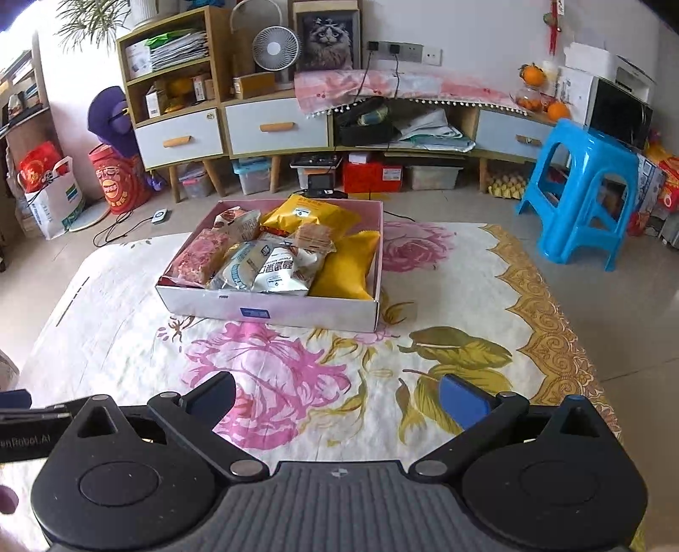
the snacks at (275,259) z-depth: 31 cm
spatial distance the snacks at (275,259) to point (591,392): 37 cm
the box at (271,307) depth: 31 cm
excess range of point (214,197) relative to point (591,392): 96 cm
